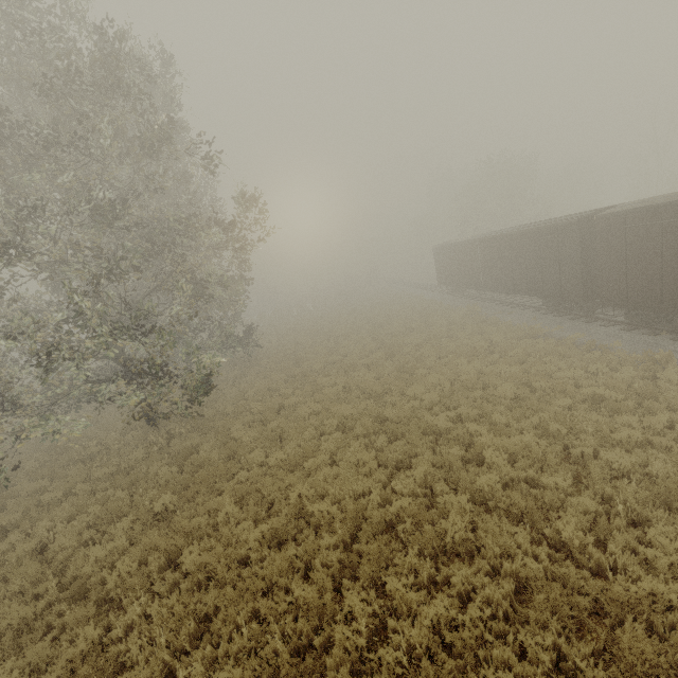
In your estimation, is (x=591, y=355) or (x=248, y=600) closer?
(x=248, y=600)

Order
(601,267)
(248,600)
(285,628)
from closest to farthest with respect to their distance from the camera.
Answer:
(285,628) < (248,600) < (601,267)

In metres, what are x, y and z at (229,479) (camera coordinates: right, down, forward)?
(-3.31, 4.24, 10.23)

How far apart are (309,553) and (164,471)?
249 inches

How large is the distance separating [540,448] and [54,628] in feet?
36.2

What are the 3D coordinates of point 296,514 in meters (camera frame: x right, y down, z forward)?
(-1.03, 4.20, 8.12)

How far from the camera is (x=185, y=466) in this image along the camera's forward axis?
437 inches

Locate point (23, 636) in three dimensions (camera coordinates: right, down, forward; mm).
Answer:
(-5756, 5427, 6191)

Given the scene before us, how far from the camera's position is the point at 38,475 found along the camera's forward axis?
12.5 m

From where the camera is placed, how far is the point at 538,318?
18.8 meters

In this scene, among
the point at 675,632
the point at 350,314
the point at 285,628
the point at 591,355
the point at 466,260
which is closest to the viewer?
the point at 675,632

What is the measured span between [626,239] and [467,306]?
12.9m

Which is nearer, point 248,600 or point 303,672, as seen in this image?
point 303,672

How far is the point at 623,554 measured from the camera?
18.7 ft

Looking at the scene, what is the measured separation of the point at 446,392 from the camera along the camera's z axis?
12.3m

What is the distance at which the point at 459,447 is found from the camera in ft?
29.7

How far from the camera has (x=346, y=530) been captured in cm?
727

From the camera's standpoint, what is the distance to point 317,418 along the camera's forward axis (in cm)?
1256

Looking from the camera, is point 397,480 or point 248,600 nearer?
point 248,600

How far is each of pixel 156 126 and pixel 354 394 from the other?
11.9 meters

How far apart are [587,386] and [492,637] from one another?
29.7ft

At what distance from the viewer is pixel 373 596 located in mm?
5609
